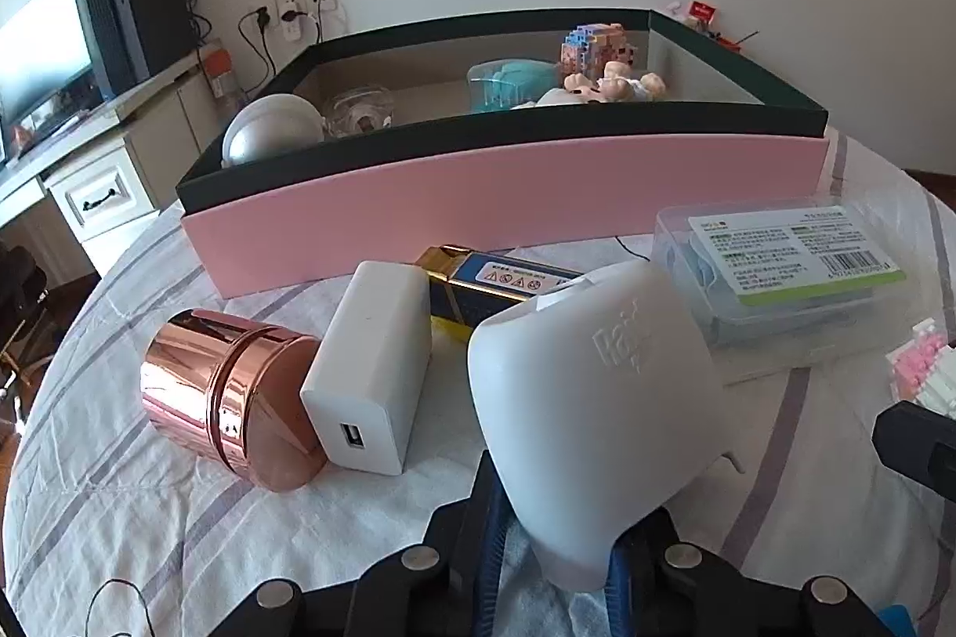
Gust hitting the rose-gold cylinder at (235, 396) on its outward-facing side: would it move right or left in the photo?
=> right
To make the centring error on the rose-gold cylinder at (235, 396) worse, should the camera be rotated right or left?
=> right
